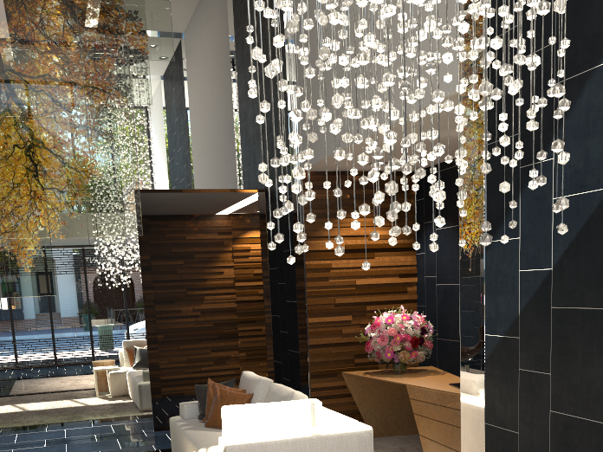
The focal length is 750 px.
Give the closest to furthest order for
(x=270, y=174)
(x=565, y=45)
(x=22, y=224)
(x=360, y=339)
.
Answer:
(x=565, y=45), (x=22, y=224), (x=360, y=339), (x=270, y=174)

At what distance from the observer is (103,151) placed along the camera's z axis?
7876 millimetres

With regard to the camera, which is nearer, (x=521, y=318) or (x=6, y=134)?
(x=521, y=318)

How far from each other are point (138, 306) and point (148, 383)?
0.90m

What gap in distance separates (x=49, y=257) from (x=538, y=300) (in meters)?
5.17

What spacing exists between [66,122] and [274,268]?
2.75 metres

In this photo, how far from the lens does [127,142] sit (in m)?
7.96

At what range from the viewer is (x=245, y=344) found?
1205cm

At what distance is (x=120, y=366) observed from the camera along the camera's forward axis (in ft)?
28.2

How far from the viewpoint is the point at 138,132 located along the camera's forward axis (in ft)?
29.3

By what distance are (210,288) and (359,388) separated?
15.8 ft

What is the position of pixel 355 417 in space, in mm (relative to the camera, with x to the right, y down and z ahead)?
(596, 2058, 7975)

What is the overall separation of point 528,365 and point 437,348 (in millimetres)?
3722

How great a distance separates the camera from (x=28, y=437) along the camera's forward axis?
8.20m

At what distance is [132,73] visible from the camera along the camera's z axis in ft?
29.4

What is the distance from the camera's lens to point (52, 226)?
25.1 ft

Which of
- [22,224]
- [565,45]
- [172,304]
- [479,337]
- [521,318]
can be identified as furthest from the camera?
[172,304]

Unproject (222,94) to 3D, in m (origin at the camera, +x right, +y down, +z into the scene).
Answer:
(-0.91, -1.45, 9.27)

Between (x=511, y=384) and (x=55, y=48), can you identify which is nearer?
(x=511, y=384)

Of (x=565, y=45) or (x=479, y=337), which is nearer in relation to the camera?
(x=565, y=45)

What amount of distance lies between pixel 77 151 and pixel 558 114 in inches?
230

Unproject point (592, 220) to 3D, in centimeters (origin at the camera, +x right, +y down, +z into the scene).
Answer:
(140, -2, 372)

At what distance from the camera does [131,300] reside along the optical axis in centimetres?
871
